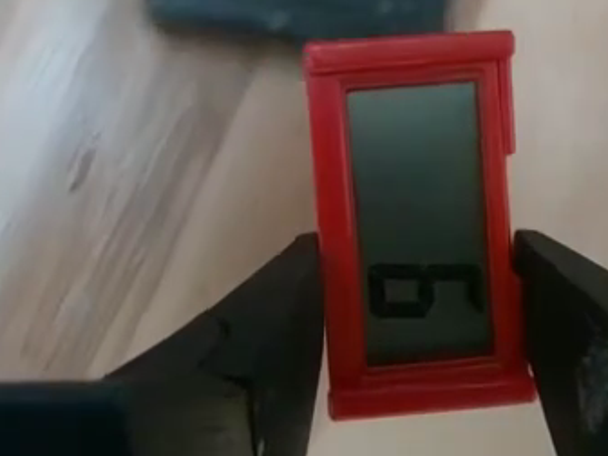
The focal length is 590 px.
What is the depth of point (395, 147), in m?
0.098
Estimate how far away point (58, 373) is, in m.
0.119
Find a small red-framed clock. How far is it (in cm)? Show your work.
Location: (409, 93)
Edge pixels: (408, 36), (434, 409)
Apparent size = √((434 − 408)² + (409 − 36)²) = 374 px
Real size ≈ 6.1 cm
Distance = focal length × real size / apparent size = 590 × 6.1 / 374 = 9.6 cm
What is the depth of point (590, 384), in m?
0.076
